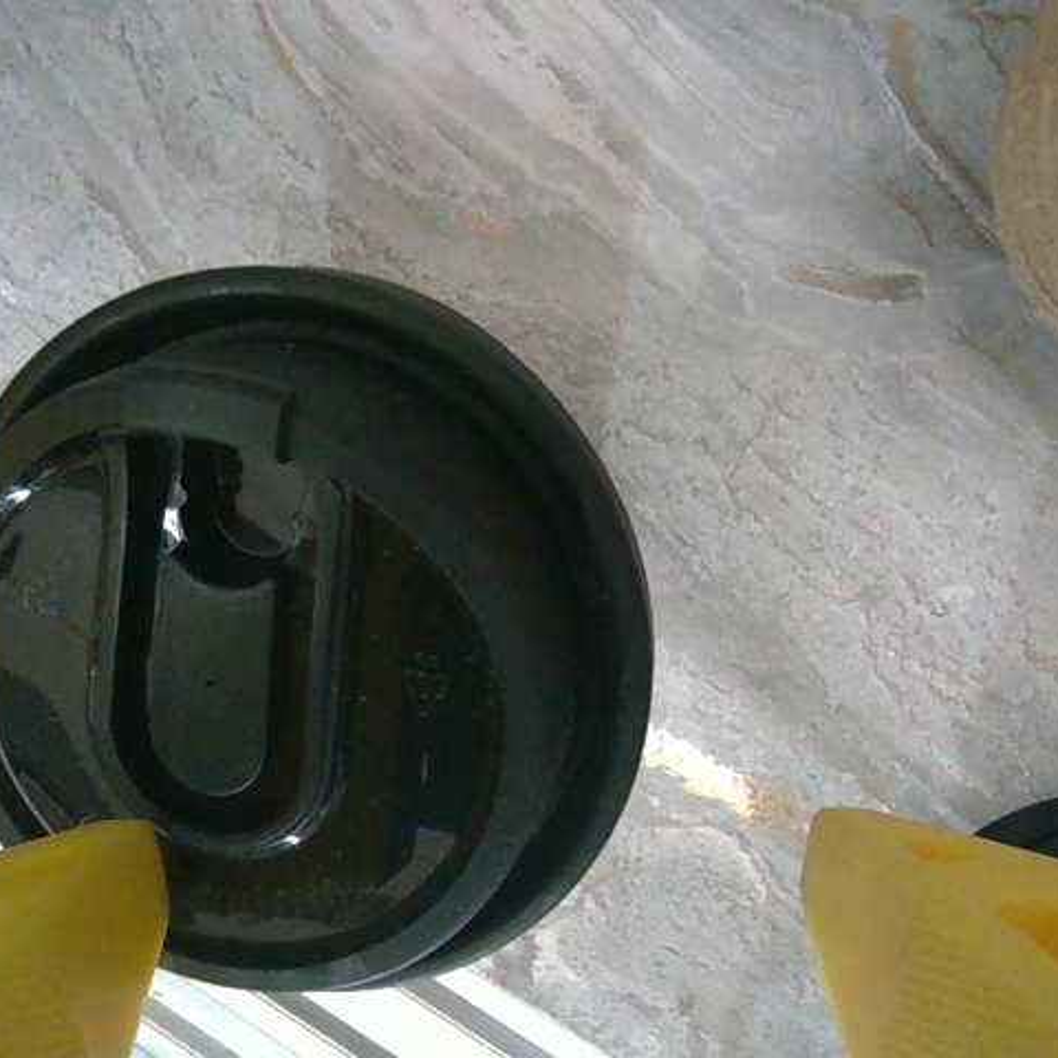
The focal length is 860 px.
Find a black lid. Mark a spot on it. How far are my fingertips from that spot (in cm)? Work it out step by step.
Where the fingertips would meet: at (484, 855), depth: about 9.3 cm
Black lid: at (287, 589), depth: about 10.0 cm
Forward = object depth - fingertip depth = 10.0 - 9.3 = 0.7 cm
Right of the fingertips: about -2.3 cm
Down from the fingertips: about -2.8 cm
Distance = sqrt(forward^2 + right^2 + down^2) = sqrt(0.7^2 + (-2.3)^2 + (-2.8)^2) = 3.7 cm
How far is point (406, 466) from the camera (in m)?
0.09
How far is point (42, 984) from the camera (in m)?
0.07
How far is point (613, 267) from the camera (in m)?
0.19
